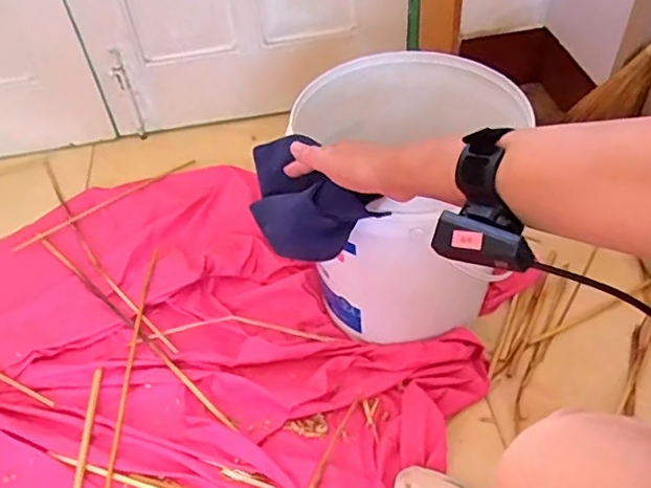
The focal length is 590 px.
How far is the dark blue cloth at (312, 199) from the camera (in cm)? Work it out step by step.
Opposite edges: (257, 145), (341, 252)
True size ≈ 14.2 cm
Size in pixels = √((341 - 257)² + (252 - 145)²) = 136 px
Depth = focal length × true size / size in pixels = 590 × 14.2 / 136 = 61.6 cm
